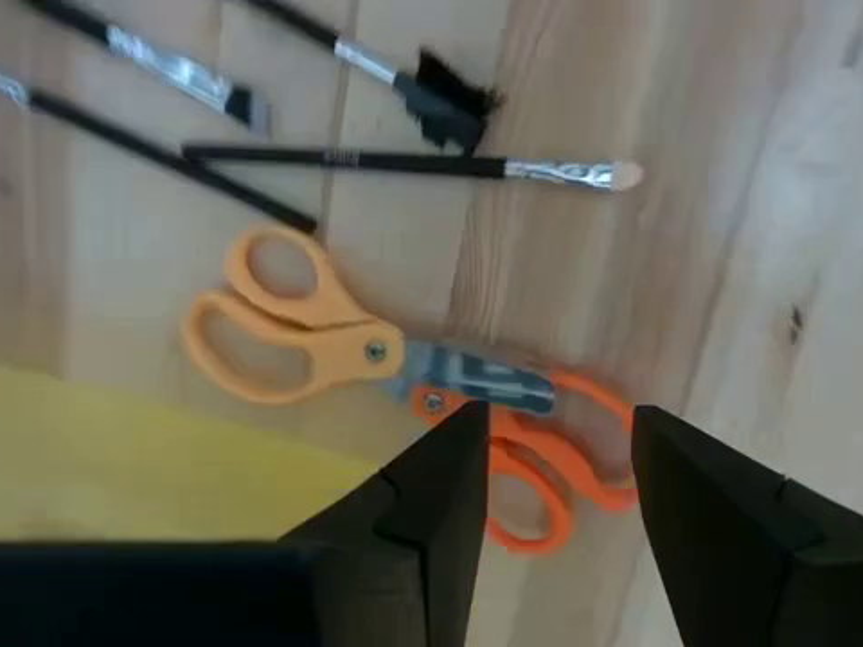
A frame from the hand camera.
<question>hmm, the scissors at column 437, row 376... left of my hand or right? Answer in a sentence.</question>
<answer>Aligning the TCP with the scissors at column 437, row 376 requires a shift to the left.</answer>
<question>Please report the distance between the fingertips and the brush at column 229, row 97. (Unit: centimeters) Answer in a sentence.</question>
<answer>From the end effector fingertips to the brush at column 229, row 97 it is 15.1 centimeters.</answer>
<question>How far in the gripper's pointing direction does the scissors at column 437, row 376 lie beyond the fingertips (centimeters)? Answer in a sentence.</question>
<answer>The scissors at column 437, row 376 lies ahead of the gripper tips, along the gripper axis, by 7.2 centimeters.</answer>
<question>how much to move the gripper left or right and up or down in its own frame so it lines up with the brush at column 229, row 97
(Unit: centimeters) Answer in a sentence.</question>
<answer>In the gripper's frame, pointing the fingers straight at the brush at column 229, row 97 calls for a shift of 9.8 centimeters left and 5.9 centimeters up.</answer>
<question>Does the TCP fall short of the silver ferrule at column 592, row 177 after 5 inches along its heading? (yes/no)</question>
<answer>no</answer>
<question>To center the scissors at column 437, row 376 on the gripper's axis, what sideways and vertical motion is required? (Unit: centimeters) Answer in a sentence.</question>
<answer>To center the scissors at column 437, row 376 on the tool axis, the gripper moves 3.3 centimeters left and 2.4 centimeters down.</answer>
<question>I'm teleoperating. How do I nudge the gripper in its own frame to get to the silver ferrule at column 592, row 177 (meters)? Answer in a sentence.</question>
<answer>Measured from the fingertips in the gripper's own frame, the silver ferrule at column 592, row 177 lies 0.013 meters right, 0.037 meters up and 0.078 meters forward.</answer>
